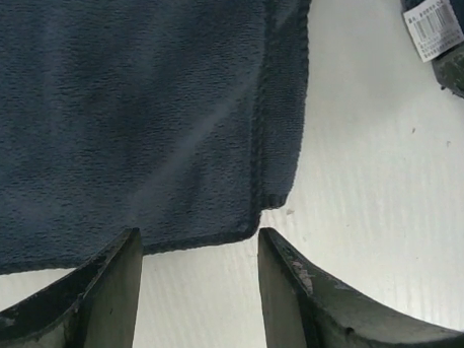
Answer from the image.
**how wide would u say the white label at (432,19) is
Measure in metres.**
Roughly 0.019 metres

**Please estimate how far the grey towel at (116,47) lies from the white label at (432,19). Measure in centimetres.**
Roughly 13.5 centimetres

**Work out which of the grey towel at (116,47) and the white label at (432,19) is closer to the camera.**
The grey towel

